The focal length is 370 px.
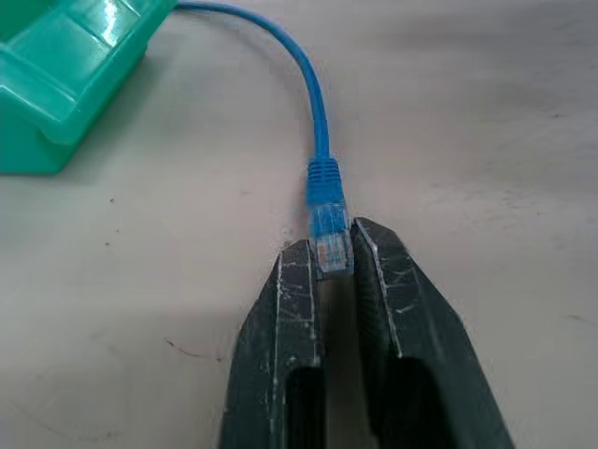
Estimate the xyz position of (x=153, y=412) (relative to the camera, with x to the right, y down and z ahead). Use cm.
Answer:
(-3.2, 4.1, 8.1)

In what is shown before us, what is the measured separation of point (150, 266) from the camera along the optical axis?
10.4 cm

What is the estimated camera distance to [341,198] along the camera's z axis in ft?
0.33

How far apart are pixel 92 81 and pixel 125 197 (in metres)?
0.04

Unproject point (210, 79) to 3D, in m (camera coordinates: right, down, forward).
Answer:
(-0.039, -0.063, 0.162)

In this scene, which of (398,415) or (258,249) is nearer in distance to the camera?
(398,415)

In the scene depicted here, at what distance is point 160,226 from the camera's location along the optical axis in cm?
11.2

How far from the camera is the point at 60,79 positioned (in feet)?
0.35

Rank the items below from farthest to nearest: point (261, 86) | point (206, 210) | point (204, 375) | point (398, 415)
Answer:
point (261, 86), point (206, 210), point (204, 375), point (398, 415)

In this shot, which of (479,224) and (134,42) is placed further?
(134,42)

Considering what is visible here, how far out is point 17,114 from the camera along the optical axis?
0.334ft

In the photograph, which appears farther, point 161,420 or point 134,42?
point 134,42

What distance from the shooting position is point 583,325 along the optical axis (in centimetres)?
8.7

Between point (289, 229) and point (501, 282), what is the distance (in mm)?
57

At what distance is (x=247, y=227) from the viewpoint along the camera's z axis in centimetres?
10.9

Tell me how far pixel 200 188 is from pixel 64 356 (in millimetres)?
59

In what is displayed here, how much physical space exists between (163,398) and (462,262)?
81 millimetres

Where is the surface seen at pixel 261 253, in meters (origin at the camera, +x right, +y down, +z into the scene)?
(-0.010, 0.008, 0.102)

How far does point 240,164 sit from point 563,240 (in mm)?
99

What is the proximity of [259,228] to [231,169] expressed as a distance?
0.03 metres

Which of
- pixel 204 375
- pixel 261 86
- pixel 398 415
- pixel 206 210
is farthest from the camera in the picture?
pixel 261 86

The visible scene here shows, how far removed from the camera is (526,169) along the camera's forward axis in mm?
119

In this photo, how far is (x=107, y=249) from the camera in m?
0.11
